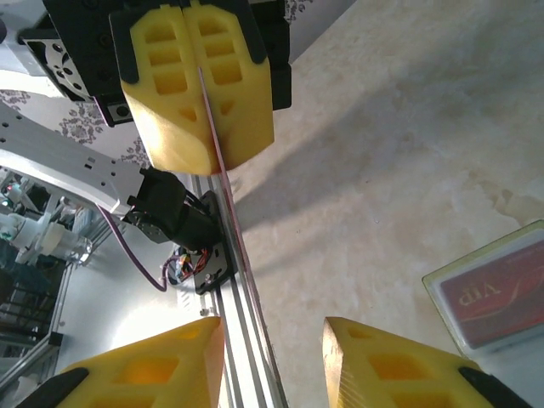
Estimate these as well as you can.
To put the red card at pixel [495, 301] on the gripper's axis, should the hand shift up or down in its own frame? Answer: Down
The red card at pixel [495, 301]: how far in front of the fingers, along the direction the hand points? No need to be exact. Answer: 12 cm
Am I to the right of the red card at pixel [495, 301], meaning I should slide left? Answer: No
